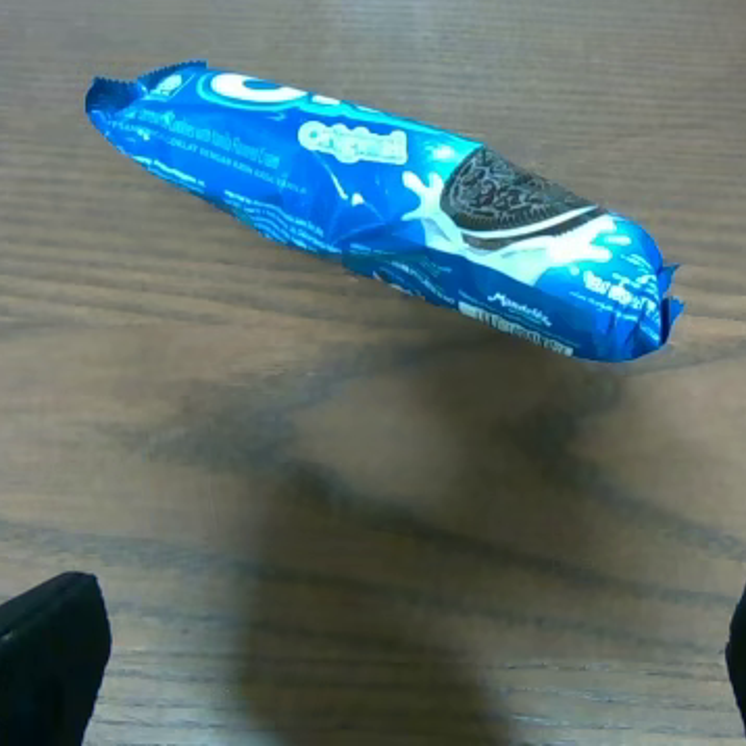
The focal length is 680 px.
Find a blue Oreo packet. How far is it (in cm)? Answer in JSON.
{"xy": [388, 194], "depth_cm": 19.3}
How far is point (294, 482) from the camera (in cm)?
20.1
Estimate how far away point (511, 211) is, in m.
0.18
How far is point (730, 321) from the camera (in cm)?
21.7
